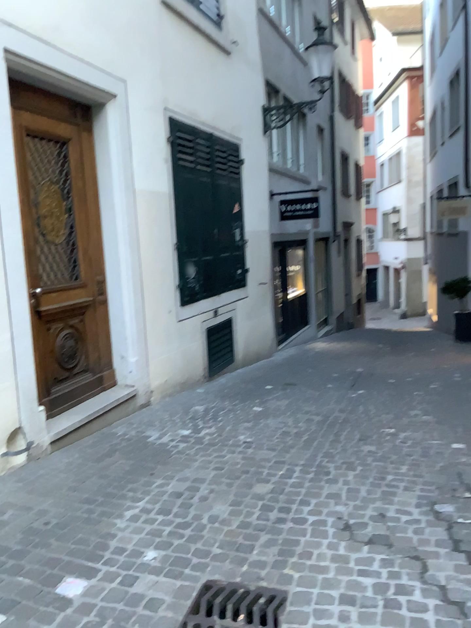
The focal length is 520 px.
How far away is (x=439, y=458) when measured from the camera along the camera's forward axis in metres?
3.45

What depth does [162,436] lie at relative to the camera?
404 centimetres

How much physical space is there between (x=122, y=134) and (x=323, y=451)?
319cm

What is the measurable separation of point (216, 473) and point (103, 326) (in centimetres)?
200

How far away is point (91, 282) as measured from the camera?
459cm

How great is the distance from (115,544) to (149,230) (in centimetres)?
311

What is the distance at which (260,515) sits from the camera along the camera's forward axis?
2.75 metres

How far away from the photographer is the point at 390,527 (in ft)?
8.36

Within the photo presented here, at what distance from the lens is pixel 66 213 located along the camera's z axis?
4.27m

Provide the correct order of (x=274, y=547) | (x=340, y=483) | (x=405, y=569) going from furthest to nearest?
(x=340, y=483), (x=274, y=547), (x=405, y=569)

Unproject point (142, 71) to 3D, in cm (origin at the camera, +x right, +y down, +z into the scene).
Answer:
(-84, -216, 479)

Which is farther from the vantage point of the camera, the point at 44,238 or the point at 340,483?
the point at 44,238

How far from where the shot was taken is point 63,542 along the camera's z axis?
2.53m

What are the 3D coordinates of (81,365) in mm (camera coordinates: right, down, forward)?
(-1308, 498, 4461)

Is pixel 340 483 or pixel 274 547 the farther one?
pixel 340 483

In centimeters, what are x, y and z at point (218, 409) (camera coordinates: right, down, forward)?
(-15, 94, 482)

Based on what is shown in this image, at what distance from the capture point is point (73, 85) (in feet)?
13.3

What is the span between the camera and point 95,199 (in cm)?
467

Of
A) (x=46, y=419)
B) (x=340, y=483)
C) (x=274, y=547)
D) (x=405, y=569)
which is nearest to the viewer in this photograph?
(x=405, y=569)

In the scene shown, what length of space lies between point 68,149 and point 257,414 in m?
2.76

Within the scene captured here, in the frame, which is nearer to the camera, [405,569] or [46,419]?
[405,569]

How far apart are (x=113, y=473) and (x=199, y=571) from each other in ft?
3.88

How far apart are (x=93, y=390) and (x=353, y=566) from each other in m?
2.93
